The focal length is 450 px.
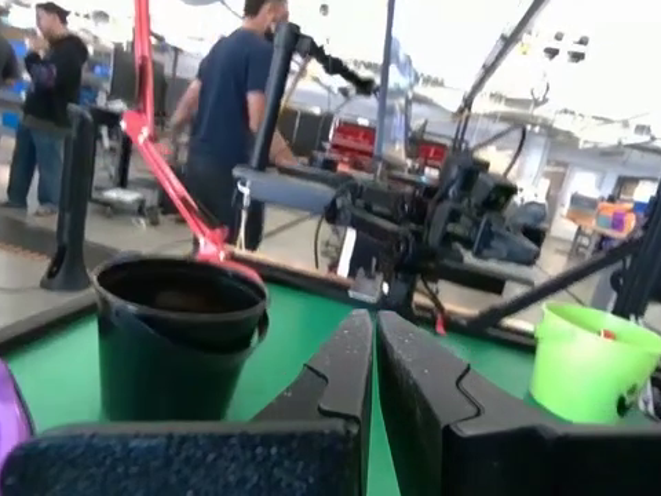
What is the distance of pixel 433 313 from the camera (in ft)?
2.58

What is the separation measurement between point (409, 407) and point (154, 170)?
0.69 m

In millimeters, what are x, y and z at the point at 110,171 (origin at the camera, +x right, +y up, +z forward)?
(-2487, 864, 5060)

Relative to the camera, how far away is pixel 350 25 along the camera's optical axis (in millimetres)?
4115

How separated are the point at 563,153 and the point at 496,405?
4740mm

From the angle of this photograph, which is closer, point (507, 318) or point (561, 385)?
point (561, 385)

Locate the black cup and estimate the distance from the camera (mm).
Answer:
[178,338], 320 mm

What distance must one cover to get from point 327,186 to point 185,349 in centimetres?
91.5

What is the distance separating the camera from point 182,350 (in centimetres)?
32.0

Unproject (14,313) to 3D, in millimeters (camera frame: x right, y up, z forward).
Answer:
(-1566, -325, 2201)

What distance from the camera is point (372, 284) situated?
32.99 inches

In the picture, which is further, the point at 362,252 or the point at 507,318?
the point at 362,252

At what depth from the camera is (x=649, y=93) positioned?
159.53 inches

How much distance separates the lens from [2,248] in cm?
297.2

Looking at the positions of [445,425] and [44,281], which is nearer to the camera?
[445,425]

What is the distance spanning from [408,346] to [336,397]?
0.080 ft

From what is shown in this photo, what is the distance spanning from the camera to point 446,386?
6.8cm

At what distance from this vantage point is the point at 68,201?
2.46 m

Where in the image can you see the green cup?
[592,361]
